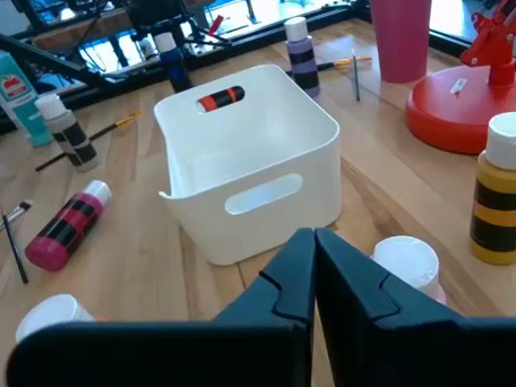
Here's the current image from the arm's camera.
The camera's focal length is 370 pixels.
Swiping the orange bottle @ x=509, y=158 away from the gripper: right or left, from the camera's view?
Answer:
right
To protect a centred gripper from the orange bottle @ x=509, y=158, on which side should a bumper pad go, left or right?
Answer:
right
